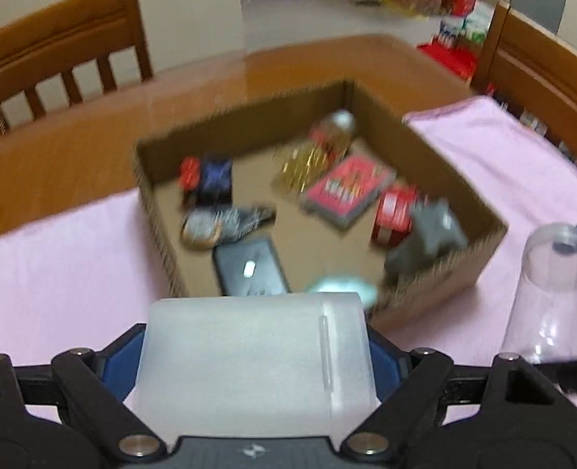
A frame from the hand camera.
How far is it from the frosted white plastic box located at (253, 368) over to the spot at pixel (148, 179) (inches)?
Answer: 11.7
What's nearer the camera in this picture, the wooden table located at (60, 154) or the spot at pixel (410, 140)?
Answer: spot at pixel (410, 140)
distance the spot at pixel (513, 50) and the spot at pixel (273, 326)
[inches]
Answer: 26.7
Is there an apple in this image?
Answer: No
